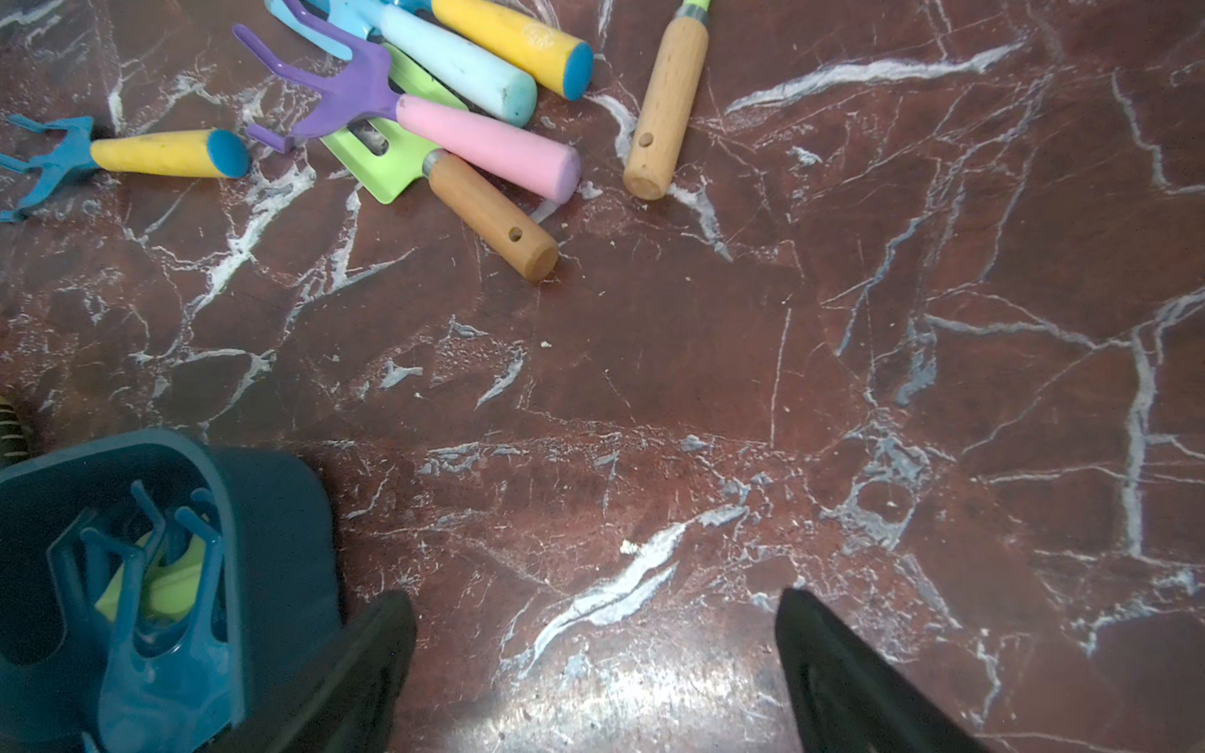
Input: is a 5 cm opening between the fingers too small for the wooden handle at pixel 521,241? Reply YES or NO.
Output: NO.
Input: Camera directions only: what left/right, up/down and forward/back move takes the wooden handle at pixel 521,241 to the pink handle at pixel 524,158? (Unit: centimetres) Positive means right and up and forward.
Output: [+0.1, +4.1, +0.8]
